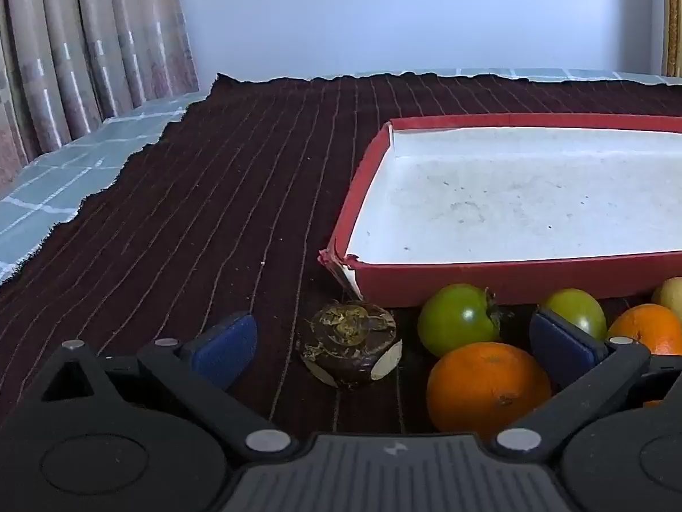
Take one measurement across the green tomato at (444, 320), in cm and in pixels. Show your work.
Physical size ≈ 3.4 cm
Endpoints: (417, 329), (494, 306)
Apparent size = √((494 - 417)² + (329 - 306)²) = 80 px
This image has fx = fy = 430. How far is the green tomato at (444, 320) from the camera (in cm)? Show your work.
Distance from the camera = focal length × physical size / apparent size = 430 × 3.4 / 80 = 18.3 cm
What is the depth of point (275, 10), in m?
0.97
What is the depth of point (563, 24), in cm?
81.5
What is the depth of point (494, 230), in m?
0.26
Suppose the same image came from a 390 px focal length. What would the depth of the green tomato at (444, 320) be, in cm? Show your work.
Distance from the camera = focal length × physical size / apparent size = 390 × 3.4 / 80 = 16.6 cm
